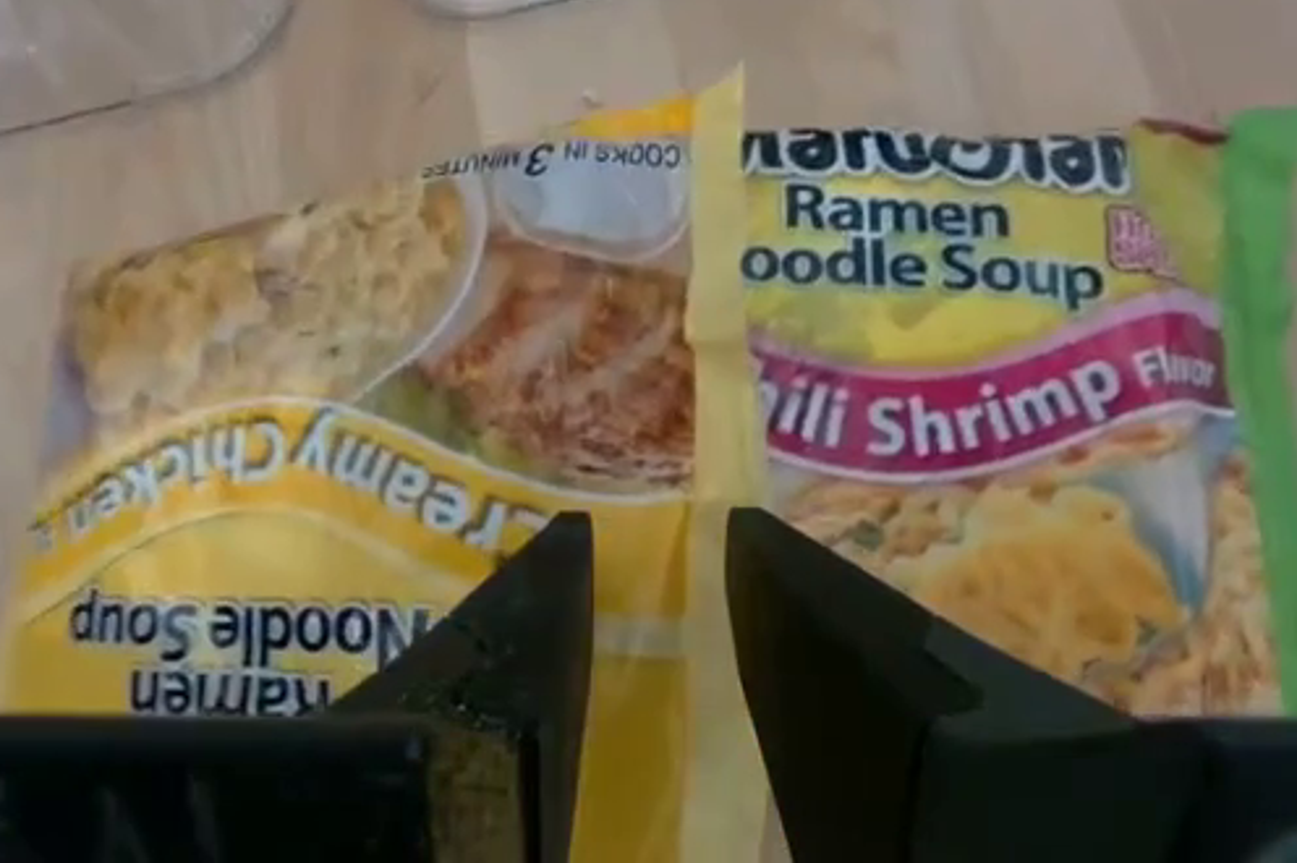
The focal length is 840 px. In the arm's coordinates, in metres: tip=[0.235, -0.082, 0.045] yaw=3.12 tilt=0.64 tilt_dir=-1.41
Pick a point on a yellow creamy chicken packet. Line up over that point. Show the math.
Yellow creamy chicken packet: at (362, 469)
Spot straight below the gripper: (659, 540)
Error right in the picture ≈ -0.043 m
Error up in the picture ≈ 0.011 m
Picture right, in the arm's axes = (cos(yaw), sin(yaw)) = (cos(3.12), sin(3.12)) = (-1.000, 0.022)
Picture up, in the arm's axes = (-sin(yaw), cos(yaw)) = (-0.022, -1.000)
Move = error right * picture right + error up * picture up = -0.043 * (-1.000, 0.022) + 0.011 * (-0.022, -1.000) = (0.043, -0.012) m
Goal = tip + move = (0.235, -0.082) + (0.043, -0.012) = (0.278, -0.094) m
Distance to move = sqrt(0.043^2 + (-0.012)^2) = 0.045 m
Already lined up (within 0.02 m)? 0.045 >= 0.02, so no
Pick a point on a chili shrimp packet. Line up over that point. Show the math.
Chili shrimp packet: at (1013, 419)
Spot straight below the gripper: (659, 540)
Error right in the picture ≈ 0.054 m
Error up in the picture ≈ 0.019 m
Picture right, in the arm's axes = (cos(yaw), sin(yaw)) = (cos(3.12), sin(3.12)) = (-1.000, 0.022)
Picture up, in the arm's axes = (-sin(yaw), cos(yaw)) = (-0.022, -1.000)
Move = error right * picture right + error up * picture up = 0.054 * (-1.000, 0.022) + 0.019 * (-0.022, -1.000) = (-0.054, -0.018) m
Goal = tip + move = (0.235, -0.082) + (-0.054, -0.018) = (0.181, -0.100) m
Distance to move = sqrt((-0.054)^2 + (-0.018)^2) = 0.057 m
Already lined up (within 0.02 m)? 0.057 >= 0.02, so no
